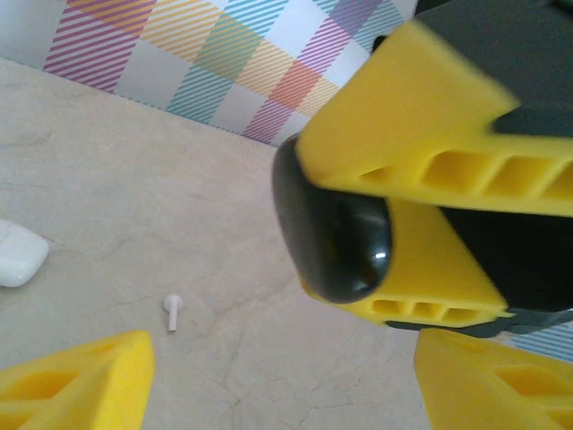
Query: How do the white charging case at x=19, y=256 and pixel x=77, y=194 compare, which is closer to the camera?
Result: white charging case at x=19, y=256
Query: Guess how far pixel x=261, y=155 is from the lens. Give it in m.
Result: 0.674
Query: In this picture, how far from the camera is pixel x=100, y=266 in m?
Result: 0.289
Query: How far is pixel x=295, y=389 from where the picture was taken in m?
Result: 0.333
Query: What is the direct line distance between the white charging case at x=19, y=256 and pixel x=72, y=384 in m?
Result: 0.217
